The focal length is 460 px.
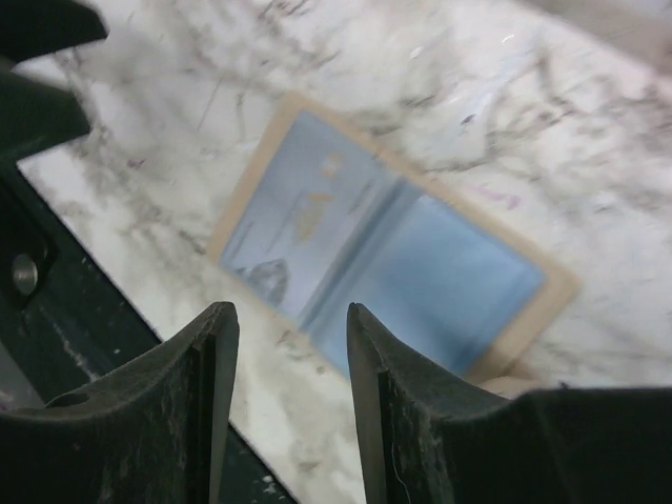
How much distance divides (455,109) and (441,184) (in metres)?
0.032

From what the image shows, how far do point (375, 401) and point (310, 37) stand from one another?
0.195 m

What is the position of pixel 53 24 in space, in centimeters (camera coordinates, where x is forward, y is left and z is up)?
(18.4, 11.9, 9.6)

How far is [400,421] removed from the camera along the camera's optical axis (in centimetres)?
6.2

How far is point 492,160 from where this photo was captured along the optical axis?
0.196m

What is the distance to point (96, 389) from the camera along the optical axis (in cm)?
7.7

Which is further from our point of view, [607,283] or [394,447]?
[607,283]

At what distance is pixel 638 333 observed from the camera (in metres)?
0.181

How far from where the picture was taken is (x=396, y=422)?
0.064 meters

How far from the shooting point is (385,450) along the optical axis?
73 mm

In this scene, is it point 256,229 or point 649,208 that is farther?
point 256,229

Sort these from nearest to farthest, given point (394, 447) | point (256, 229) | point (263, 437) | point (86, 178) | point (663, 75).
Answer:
1. point (394, 447)
2. point (663, 75)
3. point (256, 229)
4. point (263, 437)
5. point (86, 178)

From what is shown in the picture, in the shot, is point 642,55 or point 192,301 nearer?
point 642,55

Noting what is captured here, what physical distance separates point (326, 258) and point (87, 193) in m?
0.186

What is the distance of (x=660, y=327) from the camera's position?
178 millimetres

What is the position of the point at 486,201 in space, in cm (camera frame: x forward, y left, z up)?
(19.9, -6.4, 2.1)

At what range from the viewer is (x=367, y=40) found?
213mm

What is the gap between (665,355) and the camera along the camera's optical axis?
0.179 m

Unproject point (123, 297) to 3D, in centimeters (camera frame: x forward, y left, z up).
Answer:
(29.5, 14.2, -3.0)

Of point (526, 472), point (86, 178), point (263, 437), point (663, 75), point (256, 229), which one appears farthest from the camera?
point (86, 178)

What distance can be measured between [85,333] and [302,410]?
0.175m

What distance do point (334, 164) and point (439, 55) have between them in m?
0.066

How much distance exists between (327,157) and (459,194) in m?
0.065
